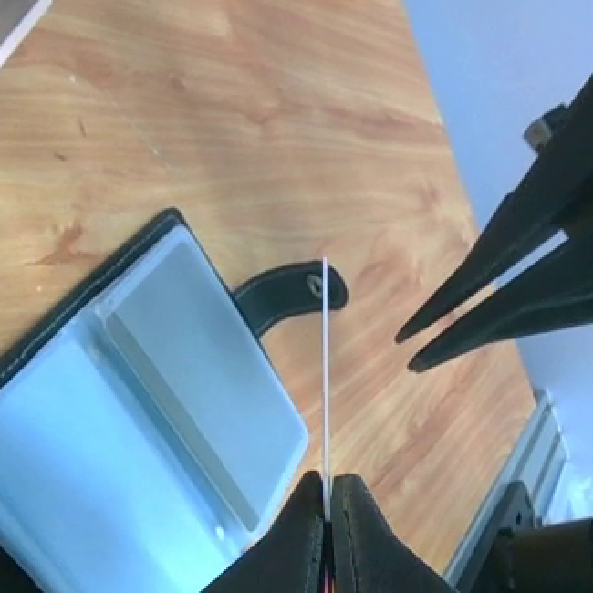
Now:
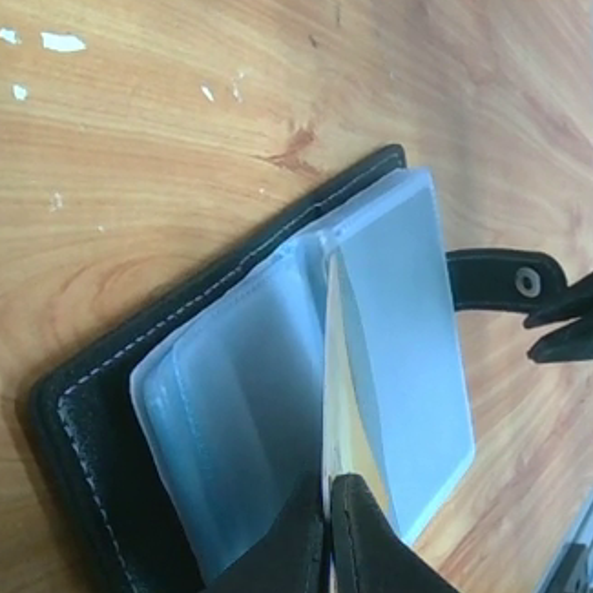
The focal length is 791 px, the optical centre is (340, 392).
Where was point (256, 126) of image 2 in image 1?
[19, 242]
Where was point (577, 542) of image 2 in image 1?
[516, 480]
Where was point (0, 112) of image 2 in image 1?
out of view
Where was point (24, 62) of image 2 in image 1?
out of view
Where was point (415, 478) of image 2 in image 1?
[256, 474]
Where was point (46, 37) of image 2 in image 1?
out of view
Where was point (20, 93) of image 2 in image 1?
out of view
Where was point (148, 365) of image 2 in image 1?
out of view
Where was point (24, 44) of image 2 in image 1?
out of view
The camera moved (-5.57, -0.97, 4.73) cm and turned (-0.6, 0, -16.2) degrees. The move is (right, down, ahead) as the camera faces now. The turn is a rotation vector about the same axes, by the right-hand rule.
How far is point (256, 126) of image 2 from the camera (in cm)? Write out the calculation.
Same point in image 1: (19, 242)
Lens distortion: small
Without the rotation = (19, 242) rotated by (0.6, 0, 16.2) degrees = (74, 150)
Shift in x = 74 − 256 = -182 px
Pixels from centre = 74 − 340 = -266 px
Depth = (focal length × move right − pixels from centre × move ahead) / shift = (791 × (-5.57) − (-266) × 4.73) / (-182) = (-4405.87 − (-1258.18)) / (-182) = -3147.69 / (-182) = 17.3 cm
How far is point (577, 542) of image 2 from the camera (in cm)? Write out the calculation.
Same point in image 1: (516, 480)
Lens distortion: small
Without the rotation = (516, 480) rotated by (0.6, 0, 16.2) degrees = (485, 517)
Shift in x = 485 − 577 = -92 px
Pixels from centre = 485 − 340 = 145 px
Depth = (focal length × move right − pixels from centre × move ahead) / shift = (791 × (-5.57) − 145 × 4.73) / (-92) = (-4405.87 − 685.85) / (-92) = -5091.72 / (-92) = 55.3 cm
